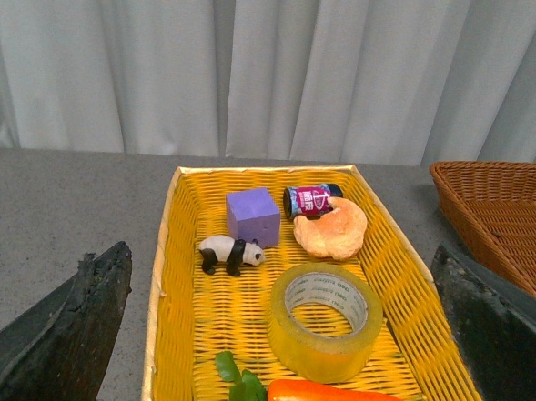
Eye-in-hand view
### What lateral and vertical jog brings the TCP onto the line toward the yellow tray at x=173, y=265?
3.5in left, 8.2in down

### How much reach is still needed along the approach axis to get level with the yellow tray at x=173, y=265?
8.9in

